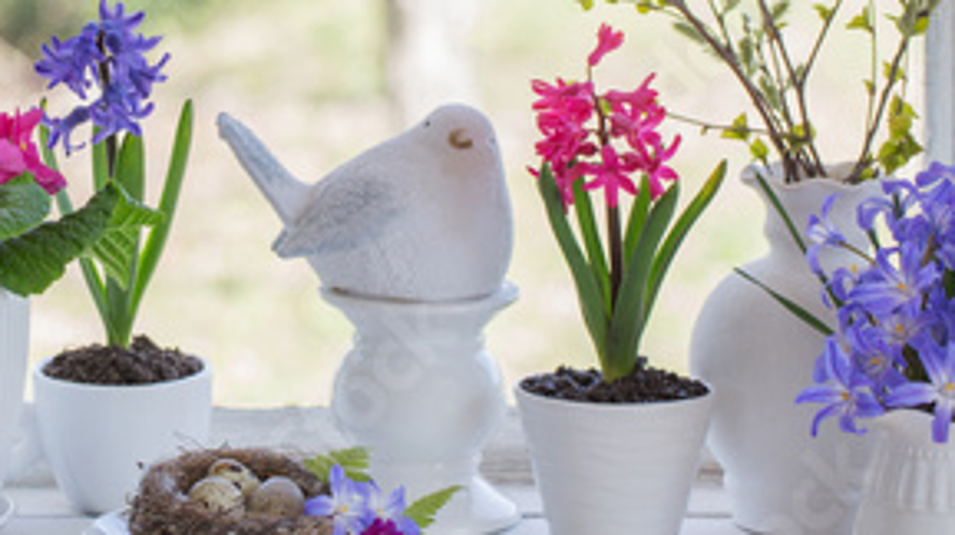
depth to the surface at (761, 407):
139 centimetres
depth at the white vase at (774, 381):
138 centimetres
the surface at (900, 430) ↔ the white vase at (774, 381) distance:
10 centimetres
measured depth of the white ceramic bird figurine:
139 centimetres
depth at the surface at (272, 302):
155 centimetres
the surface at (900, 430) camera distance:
129 centimetres
